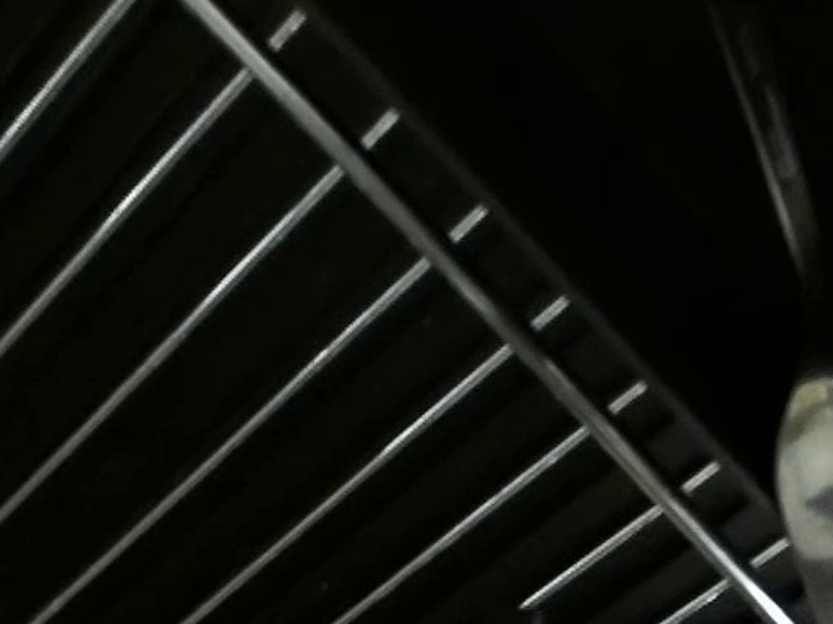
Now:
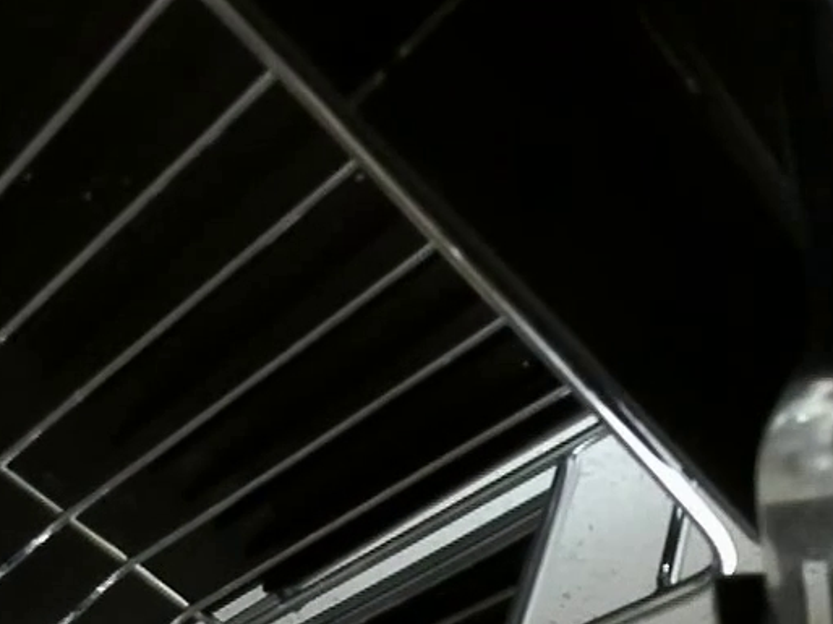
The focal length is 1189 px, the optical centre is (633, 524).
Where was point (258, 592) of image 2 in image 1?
out of view
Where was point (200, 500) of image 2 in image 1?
out of view
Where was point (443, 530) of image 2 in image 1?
out of view
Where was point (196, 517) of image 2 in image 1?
out of view
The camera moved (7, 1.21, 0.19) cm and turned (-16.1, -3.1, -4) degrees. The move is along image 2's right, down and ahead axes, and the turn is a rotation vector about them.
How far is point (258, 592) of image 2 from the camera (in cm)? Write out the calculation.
Same point in image 1: out of view, so can't triangulate
Depth ≈ 39.9 cm
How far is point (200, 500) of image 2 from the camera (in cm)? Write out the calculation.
Same point in image 1: out of view, so can't triangulate
Depth ≈ 36.9 cm
